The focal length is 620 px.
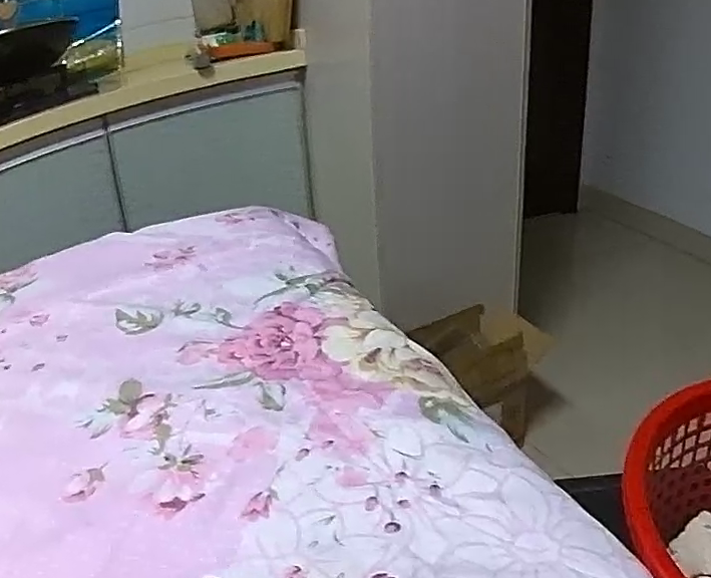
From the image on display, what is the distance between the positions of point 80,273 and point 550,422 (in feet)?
3.50

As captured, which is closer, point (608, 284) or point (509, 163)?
point (509, 163)

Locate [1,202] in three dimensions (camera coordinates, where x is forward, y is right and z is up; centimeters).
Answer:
(98.2, -64.2, 18.5)

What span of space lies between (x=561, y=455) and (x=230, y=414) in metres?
1.05

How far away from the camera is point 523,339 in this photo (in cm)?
115.4

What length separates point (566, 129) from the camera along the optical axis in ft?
7.55

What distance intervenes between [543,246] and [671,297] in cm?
52.0

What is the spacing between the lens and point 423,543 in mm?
209

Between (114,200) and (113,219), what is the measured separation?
0.117 ft

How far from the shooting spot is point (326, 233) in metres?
0.61

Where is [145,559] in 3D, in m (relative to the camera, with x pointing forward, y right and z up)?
(0.218, -0.087, -0.100)

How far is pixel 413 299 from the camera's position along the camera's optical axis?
115.9 cm

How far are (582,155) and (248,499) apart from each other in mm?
2461

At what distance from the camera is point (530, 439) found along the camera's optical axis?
1.23 m

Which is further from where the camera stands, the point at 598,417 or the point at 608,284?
the point at 608,284

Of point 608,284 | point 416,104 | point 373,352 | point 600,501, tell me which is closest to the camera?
point 373,352

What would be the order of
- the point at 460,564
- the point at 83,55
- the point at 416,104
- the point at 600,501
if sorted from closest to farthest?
the point at 460,564 < the point at 600,501 < the point at 416,104 < the point at 83,55

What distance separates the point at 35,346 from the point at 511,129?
0.93 metres

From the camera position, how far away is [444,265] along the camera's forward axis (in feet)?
3.81

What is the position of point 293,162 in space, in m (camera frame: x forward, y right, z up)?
(1.235, -0.130, 0.257)

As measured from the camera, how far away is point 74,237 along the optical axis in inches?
42.24

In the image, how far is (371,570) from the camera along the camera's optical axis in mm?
199

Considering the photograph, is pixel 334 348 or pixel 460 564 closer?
pixel 460 564
